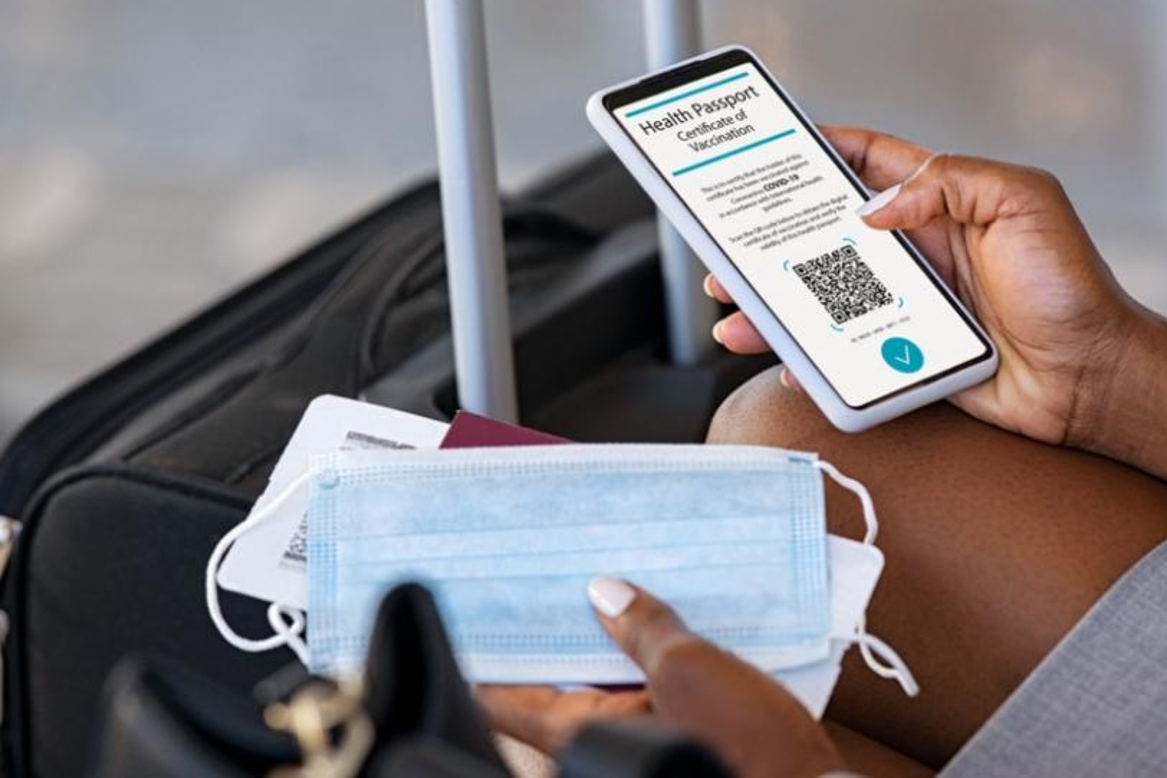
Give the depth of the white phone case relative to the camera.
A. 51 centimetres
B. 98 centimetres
B
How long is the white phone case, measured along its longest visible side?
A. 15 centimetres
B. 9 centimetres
A
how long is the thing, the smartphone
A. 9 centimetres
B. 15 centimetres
B
